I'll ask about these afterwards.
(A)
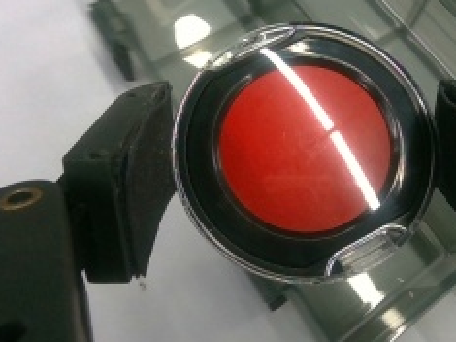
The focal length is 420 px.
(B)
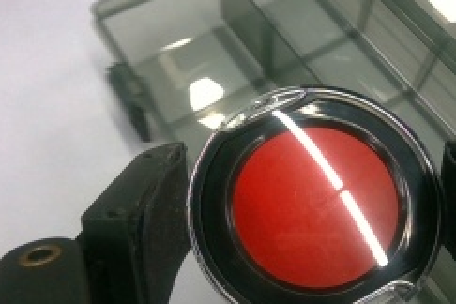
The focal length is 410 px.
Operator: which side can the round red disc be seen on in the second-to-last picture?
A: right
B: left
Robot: A: right
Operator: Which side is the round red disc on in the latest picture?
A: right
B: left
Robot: A: right
